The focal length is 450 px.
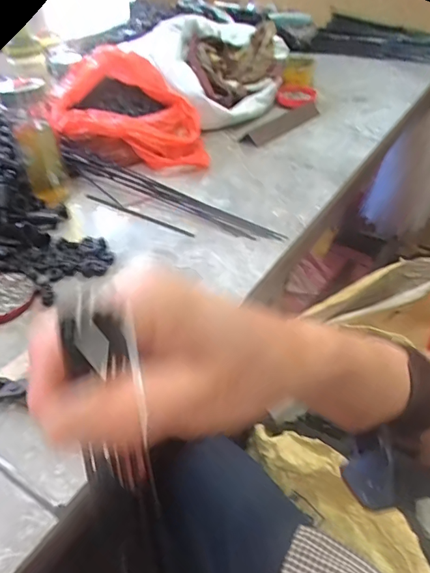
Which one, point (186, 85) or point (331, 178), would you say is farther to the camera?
point (186, 85)

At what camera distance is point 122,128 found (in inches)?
29.40

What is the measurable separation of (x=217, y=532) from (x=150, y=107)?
2.410 feet

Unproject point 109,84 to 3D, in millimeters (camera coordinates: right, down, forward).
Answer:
(-208, -397, 884)

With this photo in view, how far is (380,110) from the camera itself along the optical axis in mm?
915

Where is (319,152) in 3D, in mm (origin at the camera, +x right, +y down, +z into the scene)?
(197, -253, 845)

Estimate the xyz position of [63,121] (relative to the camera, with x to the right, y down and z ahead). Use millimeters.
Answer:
(-260, -284, 772)

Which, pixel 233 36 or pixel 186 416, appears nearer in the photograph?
pixel 186 416

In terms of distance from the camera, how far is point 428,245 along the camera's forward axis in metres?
1.77

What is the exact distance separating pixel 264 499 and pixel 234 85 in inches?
30.39

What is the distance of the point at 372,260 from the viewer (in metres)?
1.71

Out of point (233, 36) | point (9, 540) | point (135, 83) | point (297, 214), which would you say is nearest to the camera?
point (9, 540)

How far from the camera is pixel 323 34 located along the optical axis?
138.5cm

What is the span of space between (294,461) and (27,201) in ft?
1.67

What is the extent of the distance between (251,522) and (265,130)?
2.520 feet

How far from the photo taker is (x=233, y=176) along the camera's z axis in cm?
74.8

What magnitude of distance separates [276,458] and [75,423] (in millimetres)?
454

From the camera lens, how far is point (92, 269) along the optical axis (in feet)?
1.88

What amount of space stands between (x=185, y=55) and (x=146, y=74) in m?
0.10

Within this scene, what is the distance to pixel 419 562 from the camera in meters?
0.48

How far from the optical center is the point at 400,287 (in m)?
0.80

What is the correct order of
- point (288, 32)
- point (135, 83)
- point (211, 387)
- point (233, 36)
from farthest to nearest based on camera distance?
point (288, 32) > point (233, 36) > point (135, 83) > point (211, 387)

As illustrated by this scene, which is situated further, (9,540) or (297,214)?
(297,214)
